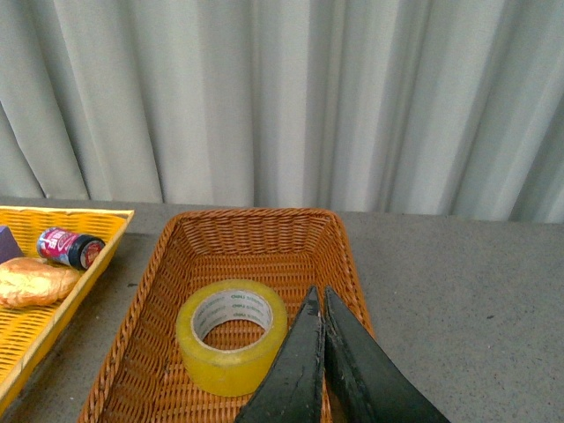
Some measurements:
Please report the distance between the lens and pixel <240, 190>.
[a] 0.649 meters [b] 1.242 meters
[a]
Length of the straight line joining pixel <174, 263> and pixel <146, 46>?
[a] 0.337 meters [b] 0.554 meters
[a]
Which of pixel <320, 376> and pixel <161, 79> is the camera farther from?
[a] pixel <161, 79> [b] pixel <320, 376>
[a]
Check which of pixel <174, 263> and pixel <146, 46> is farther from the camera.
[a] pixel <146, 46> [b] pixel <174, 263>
[a]
